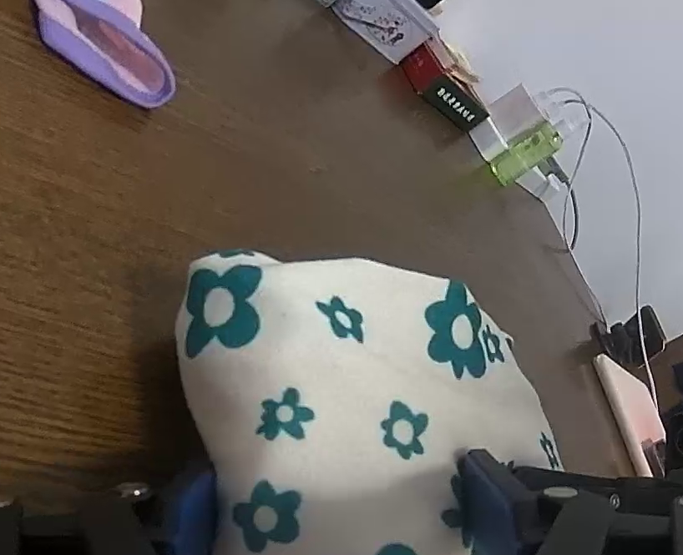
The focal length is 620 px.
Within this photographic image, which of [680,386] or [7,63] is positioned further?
[680,386]

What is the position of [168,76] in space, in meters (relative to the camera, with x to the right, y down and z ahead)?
(-0.073, -0.086, 0.247)

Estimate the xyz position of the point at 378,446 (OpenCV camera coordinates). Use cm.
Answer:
(0.9, 3.9, 14.1)

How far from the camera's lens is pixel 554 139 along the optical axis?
2.210ft

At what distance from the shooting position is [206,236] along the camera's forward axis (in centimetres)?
23.1

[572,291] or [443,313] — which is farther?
[572,291]

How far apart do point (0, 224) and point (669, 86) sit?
92.7 centimetres

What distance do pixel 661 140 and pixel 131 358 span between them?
98.2 centimetres

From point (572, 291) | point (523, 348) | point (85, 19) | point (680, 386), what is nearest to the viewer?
point (85, 19)

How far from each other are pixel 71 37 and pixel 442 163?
0.38m

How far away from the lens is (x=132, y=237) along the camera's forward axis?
20.0 cm

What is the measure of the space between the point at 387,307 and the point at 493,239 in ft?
1.30

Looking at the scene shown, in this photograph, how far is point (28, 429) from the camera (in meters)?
0.14

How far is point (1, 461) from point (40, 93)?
0.14 meters

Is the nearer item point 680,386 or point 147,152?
point 147,152

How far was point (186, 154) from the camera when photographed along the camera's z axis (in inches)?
9.87

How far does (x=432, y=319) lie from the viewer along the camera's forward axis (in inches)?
6.78

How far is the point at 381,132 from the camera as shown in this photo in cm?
45.8

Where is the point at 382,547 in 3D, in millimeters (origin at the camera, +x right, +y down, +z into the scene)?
(9, 60, 129)

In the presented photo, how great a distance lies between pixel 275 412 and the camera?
135 mm

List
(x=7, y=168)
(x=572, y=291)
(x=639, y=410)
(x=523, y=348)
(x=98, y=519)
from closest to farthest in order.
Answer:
1. (x=98, y=519)
2. (x=7, y=168)
3. (x=523, y=348)
4. (x=639, y=410)
5. (x=572, y=291)

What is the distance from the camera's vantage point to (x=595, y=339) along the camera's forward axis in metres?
0.67

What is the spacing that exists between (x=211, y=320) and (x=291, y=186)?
0.17 metres
